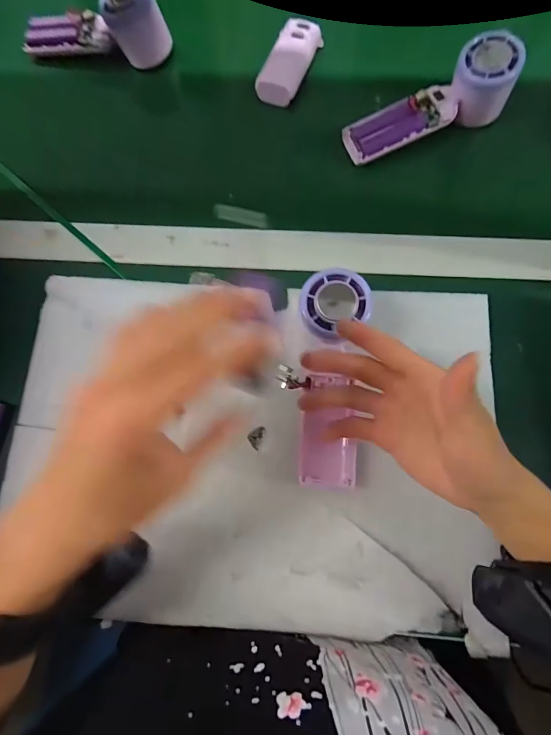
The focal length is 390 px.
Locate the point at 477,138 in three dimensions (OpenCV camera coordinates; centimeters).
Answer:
(22.6, -25.6, 43.2)

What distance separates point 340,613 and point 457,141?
48.9cm

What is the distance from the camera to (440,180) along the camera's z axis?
1.559 ft

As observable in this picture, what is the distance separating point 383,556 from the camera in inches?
11.65

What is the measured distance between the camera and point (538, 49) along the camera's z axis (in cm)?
45.0

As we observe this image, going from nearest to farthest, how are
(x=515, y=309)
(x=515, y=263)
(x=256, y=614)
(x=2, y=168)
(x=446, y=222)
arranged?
(x=256, y=614)
(x=515, y=309)
(x=515, y=263)
(x=2, y=168)
(x=446, y=222)

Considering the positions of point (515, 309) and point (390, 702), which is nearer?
point (390, 702)

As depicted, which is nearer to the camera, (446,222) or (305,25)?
(305,25)

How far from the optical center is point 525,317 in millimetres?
336

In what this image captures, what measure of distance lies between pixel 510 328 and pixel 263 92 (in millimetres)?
345

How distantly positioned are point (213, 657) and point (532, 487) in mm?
238

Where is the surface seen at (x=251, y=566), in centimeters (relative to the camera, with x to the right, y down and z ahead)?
(-1.9, 15.7, 30.5)

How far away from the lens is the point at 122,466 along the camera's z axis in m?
0.169

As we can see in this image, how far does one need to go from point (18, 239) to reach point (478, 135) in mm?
502

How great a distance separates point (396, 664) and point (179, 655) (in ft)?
0.476

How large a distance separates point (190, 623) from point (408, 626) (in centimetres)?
16.4

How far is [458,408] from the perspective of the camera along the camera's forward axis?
0.651 feet

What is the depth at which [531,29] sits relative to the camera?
1.525 feet

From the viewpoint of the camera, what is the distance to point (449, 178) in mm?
472

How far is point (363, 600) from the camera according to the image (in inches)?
11.42

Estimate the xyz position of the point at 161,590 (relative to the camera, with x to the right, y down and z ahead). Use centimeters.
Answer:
(-8.8, 17.3, 29.8)

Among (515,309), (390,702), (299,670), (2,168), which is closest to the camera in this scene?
(390,702)
